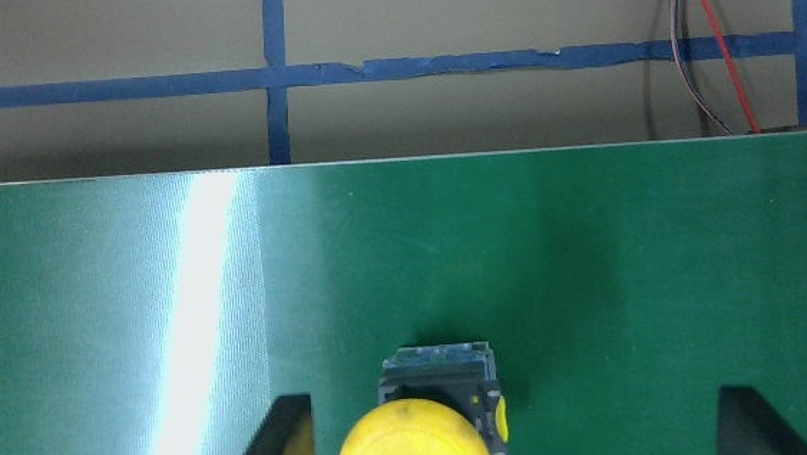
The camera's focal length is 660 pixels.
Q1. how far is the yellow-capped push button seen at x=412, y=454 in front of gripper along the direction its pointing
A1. 0.015 metres.

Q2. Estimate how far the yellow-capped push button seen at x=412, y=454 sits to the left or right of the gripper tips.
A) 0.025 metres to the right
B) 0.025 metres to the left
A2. B) 0.025 metres to the left

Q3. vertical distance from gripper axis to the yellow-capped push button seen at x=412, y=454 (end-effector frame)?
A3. 0.020 metres down.

